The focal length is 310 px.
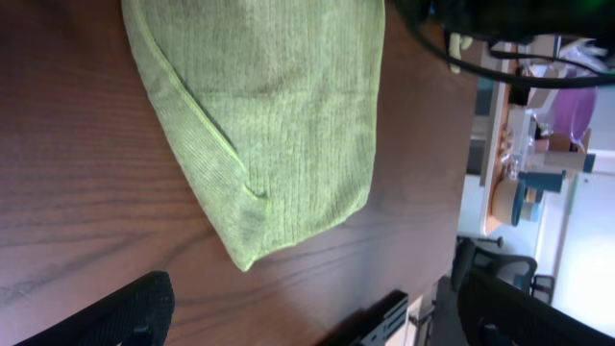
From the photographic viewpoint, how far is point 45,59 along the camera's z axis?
0.16 metres

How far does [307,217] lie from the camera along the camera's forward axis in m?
0.34

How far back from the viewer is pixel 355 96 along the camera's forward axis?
38.2cm

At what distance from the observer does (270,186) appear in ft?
0.97

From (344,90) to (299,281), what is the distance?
0.22 meters

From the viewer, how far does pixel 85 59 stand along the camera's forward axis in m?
0.17

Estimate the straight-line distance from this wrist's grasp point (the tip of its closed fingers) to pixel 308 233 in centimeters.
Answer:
24.8

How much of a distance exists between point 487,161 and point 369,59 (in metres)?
0.83

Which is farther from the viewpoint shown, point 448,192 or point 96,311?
point 448,192

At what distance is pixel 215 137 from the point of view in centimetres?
22.3

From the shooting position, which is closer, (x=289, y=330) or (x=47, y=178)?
(x=47, y=178)

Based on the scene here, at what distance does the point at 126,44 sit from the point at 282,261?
0.23 m

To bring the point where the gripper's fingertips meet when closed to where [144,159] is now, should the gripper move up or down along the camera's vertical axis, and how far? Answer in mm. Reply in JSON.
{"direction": "up", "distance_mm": 44}

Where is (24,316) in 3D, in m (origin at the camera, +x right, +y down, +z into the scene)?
(-0.157, 0.079, 0.170)

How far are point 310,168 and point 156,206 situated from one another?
164mm

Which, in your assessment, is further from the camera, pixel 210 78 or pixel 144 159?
pixel 210 78

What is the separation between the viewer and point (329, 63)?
334 mm

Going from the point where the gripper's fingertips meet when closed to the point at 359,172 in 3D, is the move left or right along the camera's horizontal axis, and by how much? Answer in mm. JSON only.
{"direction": "right", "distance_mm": 64}

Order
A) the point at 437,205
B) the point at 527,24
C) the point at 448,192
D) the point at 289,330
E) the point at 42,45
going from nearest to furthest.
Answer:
the point at 42,45 < the point at 527,24 < the point at 289,330 < the point at 437,205 < the point at 448,192

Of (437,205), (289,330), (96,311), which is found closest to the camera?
(96,311)

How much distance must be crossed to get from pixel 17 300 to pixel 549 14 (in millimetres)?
367

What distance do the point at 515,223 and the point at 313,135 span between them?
42.29 inches

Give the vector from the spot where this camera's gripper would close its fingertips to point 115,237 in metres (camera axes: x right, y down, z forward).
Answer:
(-0.124, 0.007, 0.104)

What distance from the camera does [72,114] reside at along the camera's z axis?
173mm

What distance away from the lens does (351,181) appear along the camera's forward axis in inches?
15.37

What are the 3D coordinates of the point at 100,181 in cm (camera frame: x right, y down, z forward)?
(-12.7, 0.4, 18.8)

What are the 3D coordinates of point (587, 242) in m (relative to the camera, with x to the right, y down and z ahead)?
(2.463, 0.609, 2.743)
